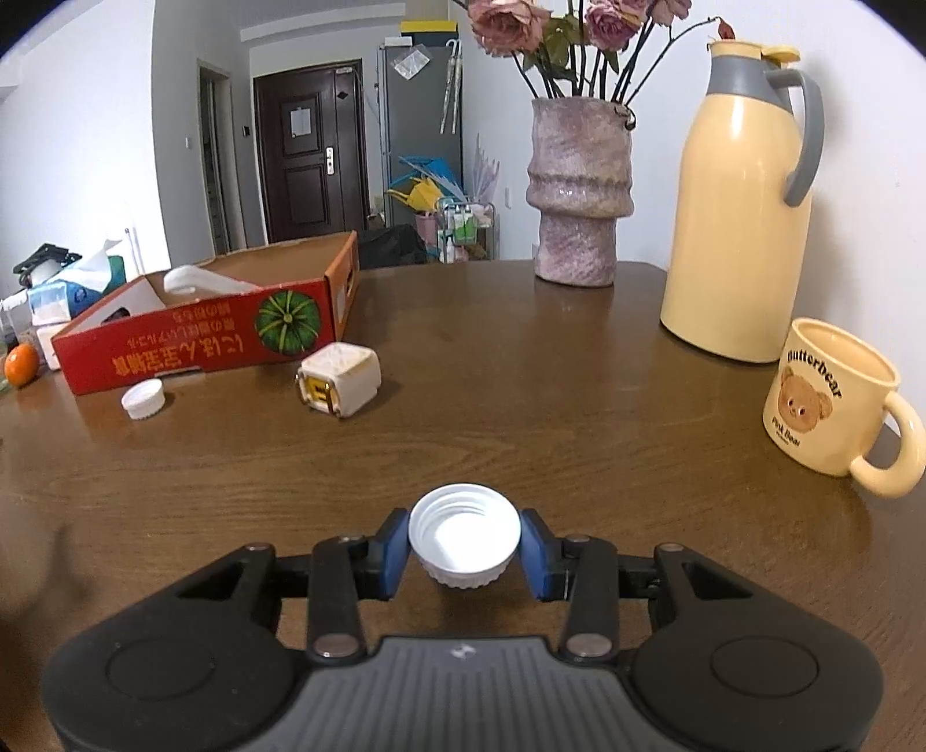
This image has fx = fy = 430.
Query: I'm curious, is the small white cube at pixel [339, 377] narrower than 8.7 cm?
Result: yep
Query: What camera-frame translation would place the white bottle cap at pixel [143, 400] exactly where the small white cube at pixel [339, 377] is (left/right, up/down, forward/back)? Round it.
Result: 18 cm to the right, then 1 cm up, then 1 cm back
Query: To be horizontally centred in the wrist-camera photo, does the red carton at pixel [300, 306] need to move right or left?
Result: right
